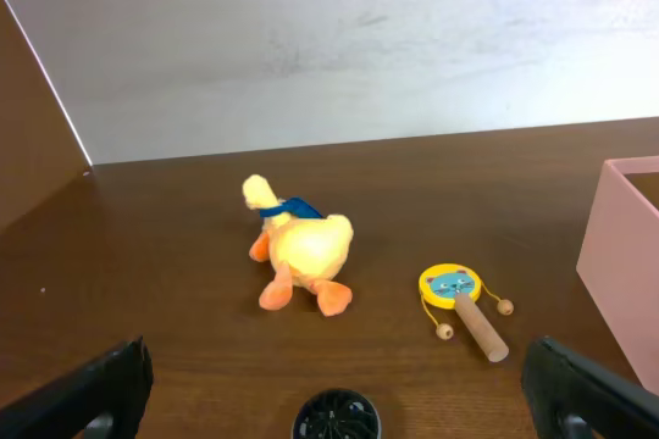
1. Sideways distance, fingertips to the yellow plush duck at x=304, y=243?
Left 3 centimeters
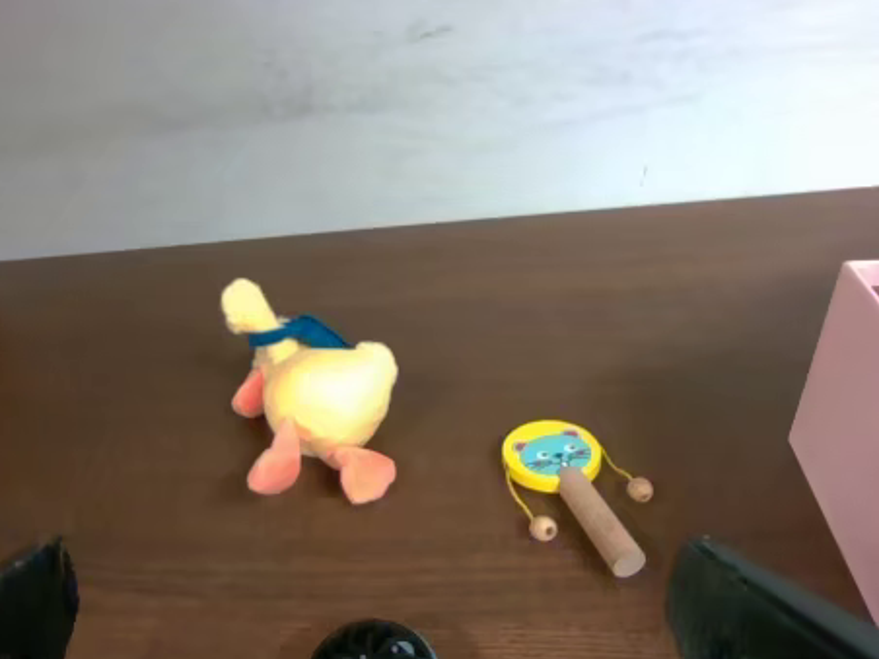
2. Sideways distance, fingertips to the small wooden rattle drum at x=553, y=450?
Right 9 centimeters
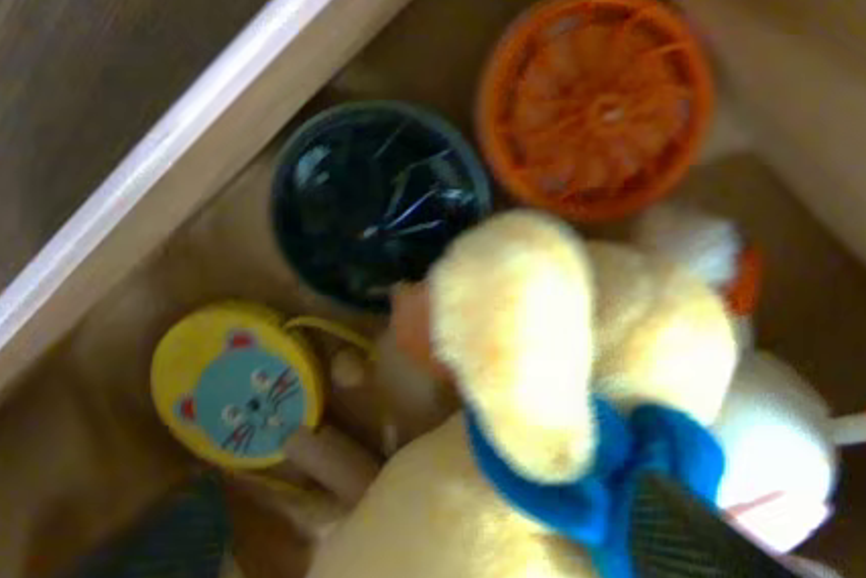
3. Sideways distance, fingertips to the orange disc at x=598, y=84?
Right 4 centimeters
